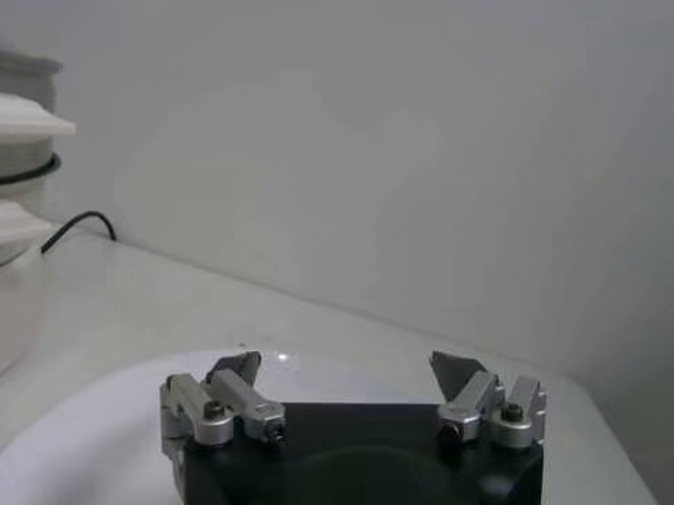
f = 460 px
Looking at this photo, what's the depth of the spot at <570, 299>, in millimeters? Number only.
Answer:
522
Looking at this photo, what's the depth of the spot at <622, 424>, in millimeters? Number only.
Answer:
546
Looking at this photo, what's the depth of the spot at <481, 224>, in millimeters? Number only.
Answer:
521
